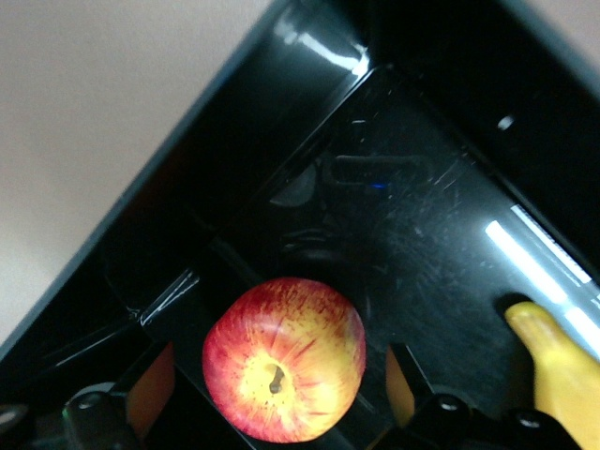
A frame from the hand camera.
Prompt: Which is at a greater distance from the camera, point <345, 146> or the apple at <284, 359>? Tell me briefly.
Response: Point <345, 146> is more distant.

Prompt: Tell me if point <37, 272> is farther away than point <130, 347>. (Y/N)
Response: Y

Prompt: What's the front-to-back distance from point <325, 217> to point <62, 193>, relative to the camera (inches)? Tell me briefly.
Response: Point <62, 193> is farther by 1.6 inches.

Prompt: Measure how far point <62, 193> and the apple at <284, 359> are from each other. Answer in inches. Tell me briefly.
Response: Approximately 7.8 inches.

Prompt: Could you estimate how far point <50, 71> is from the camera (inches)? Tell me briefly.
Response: That's 9.1 inches.

